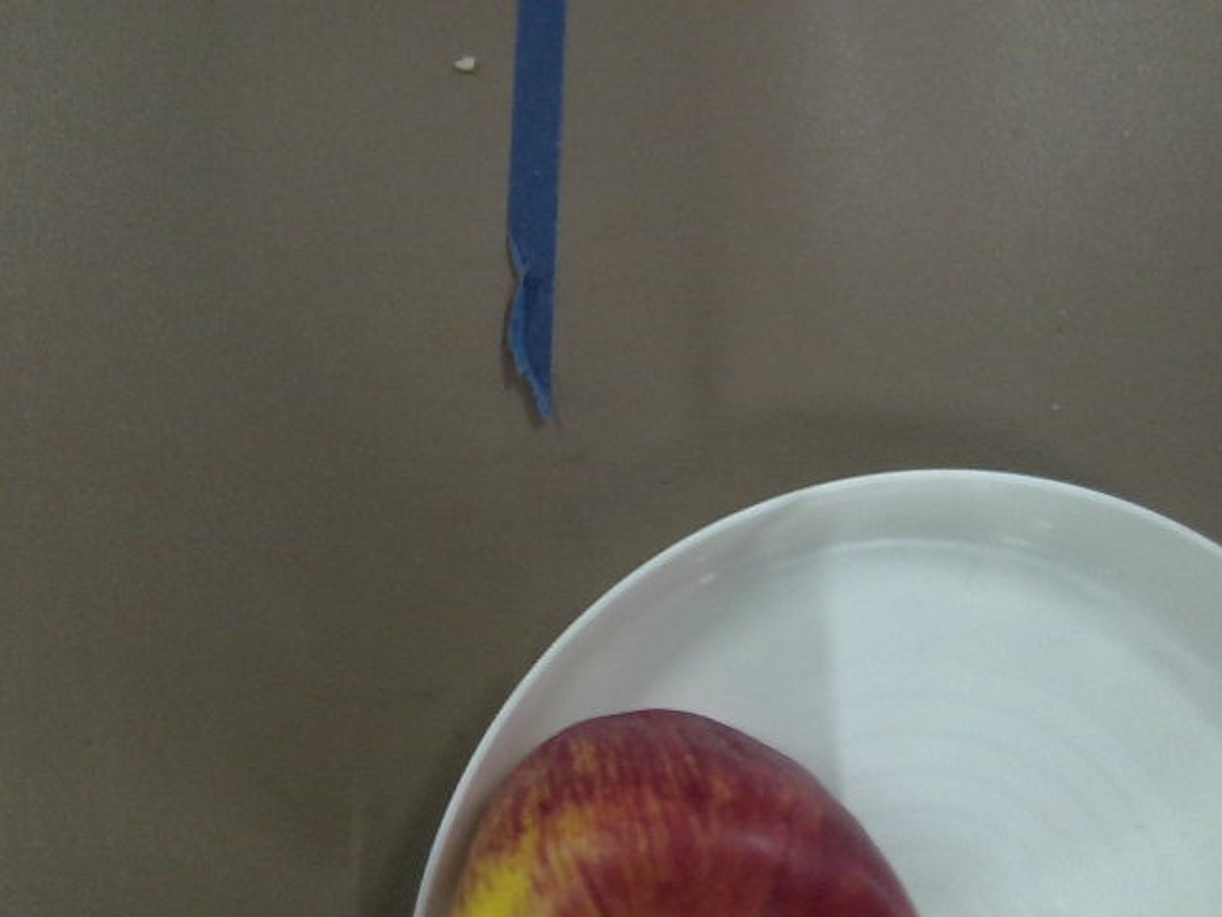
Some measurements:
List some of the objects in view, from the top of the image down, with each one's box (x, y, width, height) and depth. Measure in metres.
- blue tape strip: [506, 0, 61, 418]; 0.176 m
- white plate: [414, 472, 808, 445]; 0.168 m
- red apple: [453, 711, 462, 206]; 0.117 m

